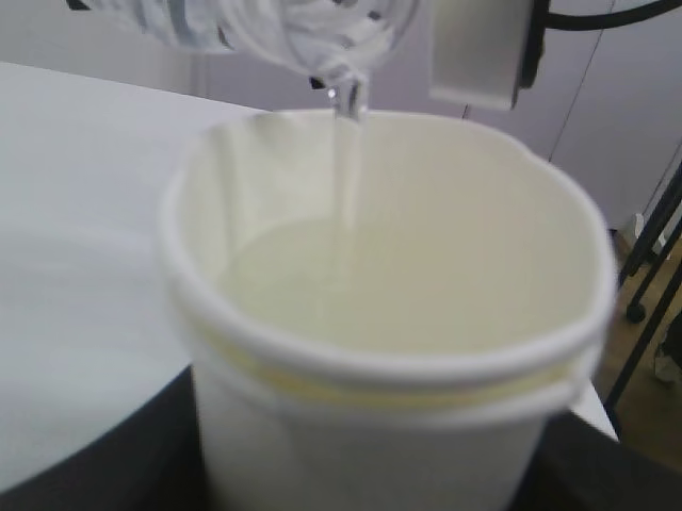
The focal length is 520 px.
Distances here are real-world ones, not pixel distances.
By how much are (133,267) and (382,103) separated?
1.500m

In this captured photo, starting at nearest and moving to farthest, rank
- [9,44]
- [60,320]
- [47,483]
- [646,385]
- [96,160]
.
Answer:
[47,483], [60,320], [96,160], [9,44], [646,385]

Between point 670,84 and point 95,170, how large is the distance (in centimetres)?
193.4

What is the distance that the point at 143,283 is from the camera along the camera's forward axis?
9.96 inches

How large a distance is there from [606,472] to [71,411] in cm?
17.8

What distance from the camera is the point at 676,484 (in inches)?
2.42

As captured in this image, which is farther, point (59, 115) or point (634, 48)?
point (634, 48)

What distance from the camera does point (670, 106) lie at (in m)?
1.787

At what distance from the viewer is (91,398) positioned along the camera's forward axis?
191 millimetres

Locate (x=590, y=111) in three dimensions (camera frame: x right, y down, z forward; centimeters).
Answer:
(84.4, -43.0, 178.8)

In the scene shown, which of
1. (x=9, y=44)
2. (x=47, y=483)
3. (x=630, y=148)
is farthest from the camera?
(x=630, y=148)

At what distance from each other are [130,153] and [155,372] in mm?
218

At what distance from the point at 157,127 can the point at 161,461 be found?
0.399 meters

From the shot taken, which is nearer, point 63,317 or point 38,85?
point 63,317

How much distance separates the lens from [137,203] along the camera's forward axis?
318mm

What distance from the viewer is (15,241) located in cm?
26.5

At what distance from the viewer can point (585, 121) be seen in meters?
1.808

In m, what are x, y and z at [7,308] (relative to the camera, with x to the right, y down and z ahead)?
(-0.141, 0.030, 0.224)

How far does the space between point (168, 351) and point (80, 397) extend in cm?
3.6

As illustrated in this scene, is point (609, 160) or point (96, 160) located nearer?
point (96, 160)

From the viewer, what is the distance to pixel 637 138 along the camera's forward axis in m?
1.842

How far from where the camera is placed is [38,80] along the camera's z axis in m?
0.467

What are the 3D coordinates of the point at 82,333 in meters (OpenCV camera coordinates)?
(-0.107, 0.040, 0.219)
